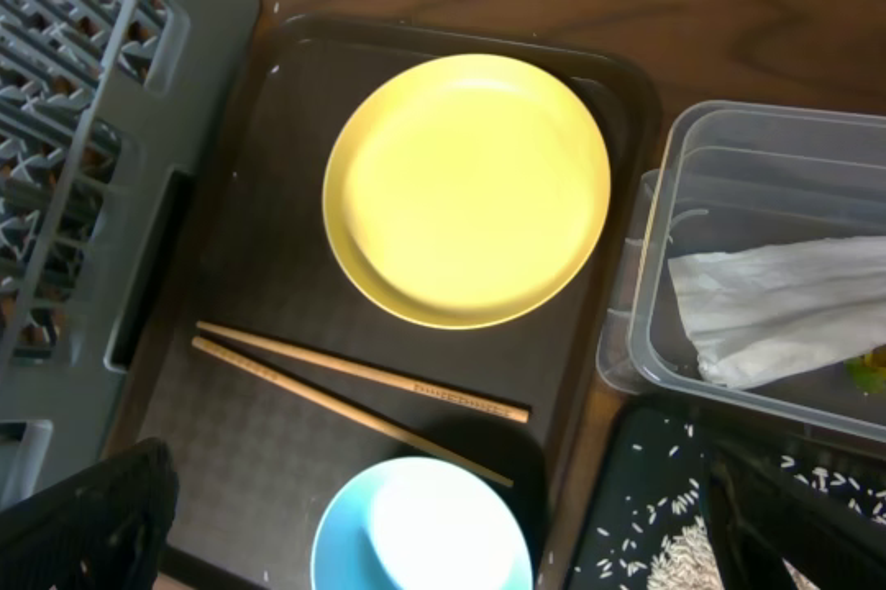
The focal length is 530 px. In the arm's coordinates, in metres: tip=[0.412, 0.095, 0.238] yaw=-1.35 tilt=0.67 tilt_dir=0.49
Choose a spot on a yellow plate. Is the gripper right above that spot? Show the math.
Yellow plate: at (466, 182)
Where the gripper would land: (515, 431)
Error right in the picture ~ -0.028 m
Error up in the picture ~ 0.163 m
Picture right, in the arm's axes = (cos(yaw), sin(yaw)) = (cos(-1.35), sin(-1.35)) = (0.219, -0.976)
Picture up, in the arm's axes = (-sin(yaw), cos(yaw)) = (0.976, 0.219)
Move = error right * picture right + error up * picture up = -0.028 * (0.219, -0.976) + 0.163 * (0.976, 0.219) = (0.153, 0.063) m
Target = tip + move = (0.412, 0.095) + (0.153, 0.063) = (0.565, 0.158) m
Length of the move = sqrt(0.153**2 + 0.063**2) = 0.165 m
Lined up (within 0.02 m)? 0.165 >= 0.02, so no
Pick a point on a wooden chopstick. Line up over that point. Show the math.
Wooden chopstick: at (496, 408)
Where the gripper would land: (515, 431)
Error right in the picture ~ -0.011 m
Error up in the picture ~ 0.013 m
Picture right, in the arm's axes = (cos(yaw), sin(yaw)) = (cos(-1.35), sin(-1.35)) = (0.219, -0.976)
Picture up, in the arm's axes = (-sin(yaw), cos(yaw)) = (0.976, 0.219)
Move = error right * picture right + error up * picture up = -0.011 * (0.219, -0.976) + 0.013 * (0.976, 0.219) = (0.010, 0.014) m
Target = tip + move = (0.412, 0.095) + (0.010, 0.014) = (0.422, 0.109) m
Length of the move = sqrt(0.010**2 + 0.014**2) = 0.017 m
Lined up to begin with (within 0.02 m)? 0.017 < 0.02, so yes
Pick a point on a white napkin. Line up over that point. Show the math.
White napkin: at (791, 305)
Where the gripper would land: (515, 431)
Error right in the picture ~ 0.154 m
Error up in the picture ~ 0.069 m
Picture right, in the arm's axes = (cos(yaw), sin(yaw)) = (cos(-1.35), sin(-1.35)) = (0.219, -0.976)
Picture up, in the arm's axes = (-sin(yaw), cos(yaw)) = (0.976, 0.219)
Move = error right * picture right + error up * picture up = 0.154 * (0.219, -0.976) + 0.069 * (0.976, 0.219) = (0.101, -0.135) m
Target = tip + move = (0.412, 0.095) + (0.101, -0.135) = (0.513, -0.040) m
Length of the move = sqrt(0.101**2 + (-0.135)**2) = 0.169 m
Lined up to begin with (within 0.02 m)? 0.169 >= 0.02, so no
